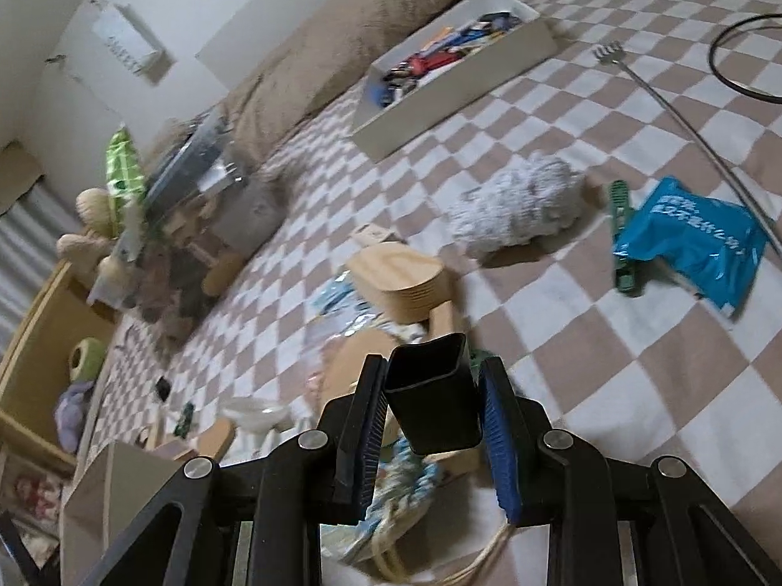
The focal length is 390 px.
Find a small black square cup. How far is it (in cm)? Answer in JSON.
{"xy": [431, 389], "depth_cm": 10.3}
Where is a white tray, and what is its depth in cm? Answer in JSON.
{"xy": [456, 72], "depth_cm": 38.0}
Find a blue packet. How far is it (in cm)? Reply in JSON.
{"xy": [693, 240], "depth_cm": 13.6}
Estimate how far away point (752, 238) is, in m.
0.13
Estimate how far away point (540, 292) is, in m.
0.20
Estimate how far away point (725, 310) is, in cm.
12.1
